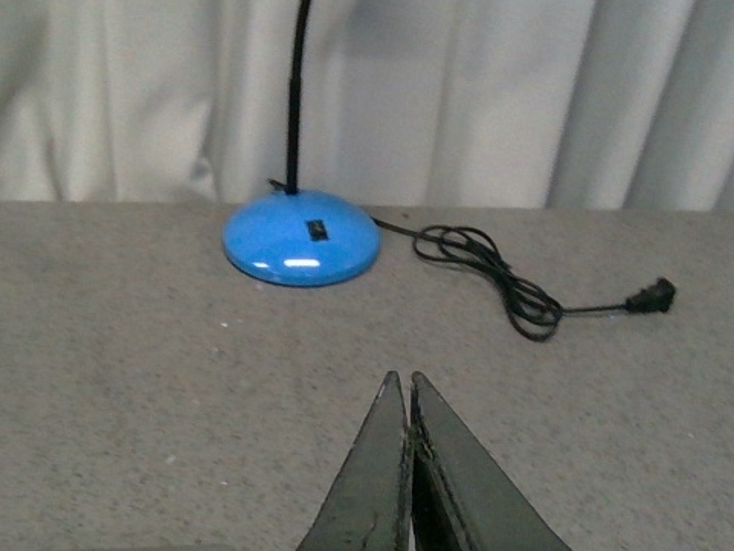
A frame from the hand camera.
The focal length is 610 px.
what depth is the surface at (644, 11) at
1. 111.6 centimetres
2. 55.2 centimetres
2.

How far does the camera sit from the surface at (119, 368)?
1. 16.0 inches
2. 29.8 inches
1.

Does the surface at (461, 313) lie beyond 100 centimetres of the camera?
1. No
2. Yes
1.

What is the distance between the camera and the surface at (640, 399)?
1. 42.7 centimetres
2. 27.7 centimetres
1.

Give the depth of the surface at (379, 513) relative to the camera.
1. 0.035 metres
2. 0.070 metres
2.

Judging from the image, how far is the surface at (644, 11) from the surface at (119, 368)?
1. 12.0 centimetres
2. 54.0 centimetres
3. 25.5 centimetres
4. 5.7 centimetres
2.

